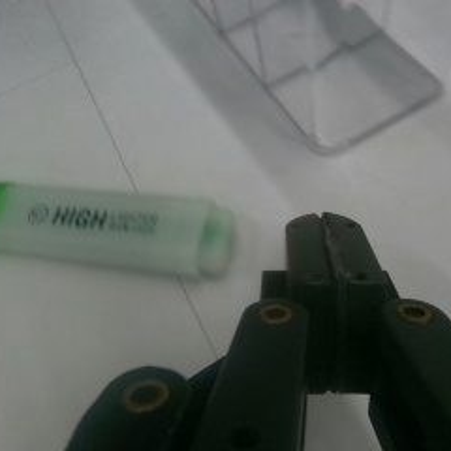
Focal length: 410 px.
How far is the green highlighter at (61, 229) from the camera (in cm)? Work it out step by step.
Actual size: about 2.3 cm
Opposite edges: (59, 258), (65, 189)
Apparent size = sqrt((65 - 59)^2 + (258 - 189)^2) = 69 px
Distance from the camera = focal length * actual size / apparent size = 410 * 2.3 / 69 = 13.7 cm
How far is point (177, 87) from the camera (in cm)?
17.3
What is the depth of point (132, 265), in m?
0.127
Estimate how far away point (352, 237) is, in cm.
9.3
